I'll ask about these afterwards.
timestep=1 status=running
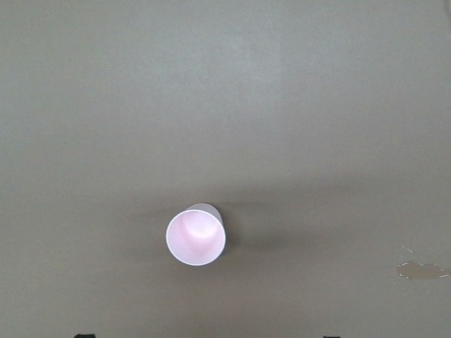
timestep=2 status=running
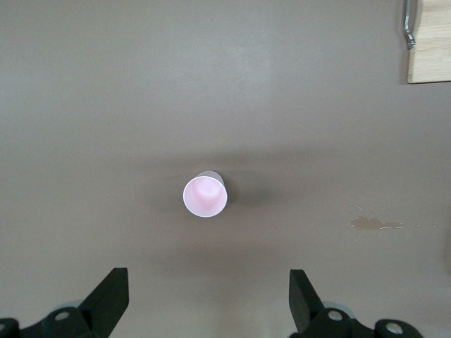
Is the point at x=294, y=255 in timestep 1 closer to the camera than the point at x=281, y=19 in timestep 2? no
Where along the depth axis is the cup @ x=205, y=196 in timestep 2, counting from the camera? 535 mm
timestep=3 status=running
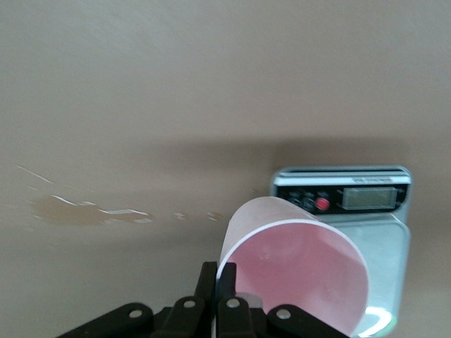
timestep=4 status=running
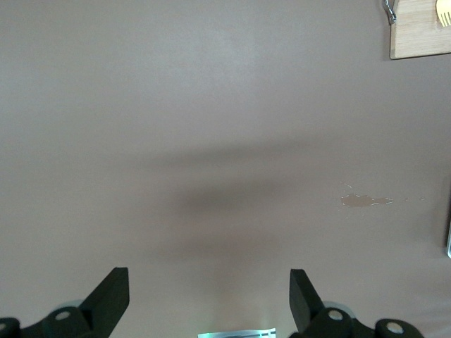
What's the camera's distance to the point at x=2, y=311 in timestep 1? 603 mm
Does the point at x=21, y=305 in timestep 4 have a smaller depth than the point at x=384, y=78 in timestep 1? no
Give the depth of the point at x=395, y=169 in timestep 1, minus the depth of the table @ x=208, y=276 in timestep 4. -87 mm
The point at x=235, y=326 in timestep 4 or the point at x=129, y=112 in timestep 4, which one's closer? the point at x=129, y=112 in timestep 4
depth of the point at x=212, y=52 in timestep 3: 266 mm
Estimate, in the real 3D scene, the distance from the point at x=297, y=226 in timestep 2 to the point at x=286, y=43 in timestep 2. 358 mm
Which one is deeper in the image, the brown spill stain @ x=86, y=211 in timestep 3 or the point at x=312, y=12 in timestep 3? the brown spill stain @ x=86, y=211 in timestep 3
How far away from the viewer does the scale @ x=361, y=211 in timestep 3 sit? 291 mm
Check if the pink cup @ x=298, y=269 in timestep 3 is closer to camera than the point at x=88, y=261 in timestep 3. yes
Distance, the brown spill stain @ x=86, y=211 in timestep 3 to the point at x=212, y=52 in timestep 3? 193 mm
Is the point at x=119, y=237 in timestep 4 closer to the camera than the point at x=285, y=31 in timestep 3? no
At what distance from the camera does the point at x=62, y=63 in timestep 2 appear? 498 mm
